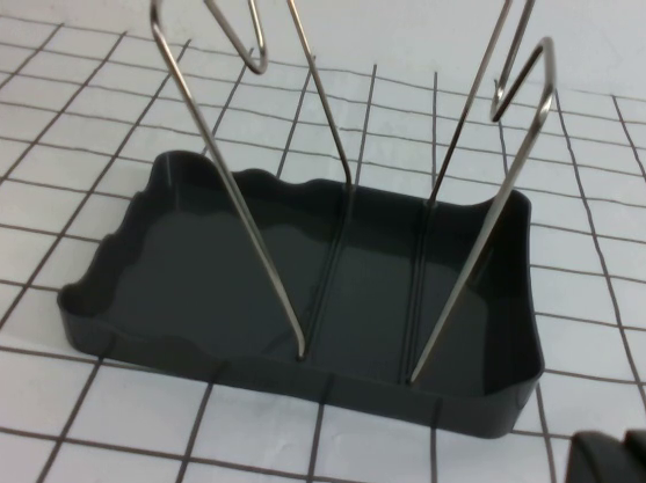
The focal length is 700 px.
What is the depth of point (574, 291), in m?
0.417
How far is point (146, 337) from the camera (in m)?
0.317
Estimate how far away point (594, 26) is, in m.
0.574
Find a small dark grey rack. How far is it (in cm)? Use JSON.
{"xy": [368, 300], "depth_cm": 38.3}
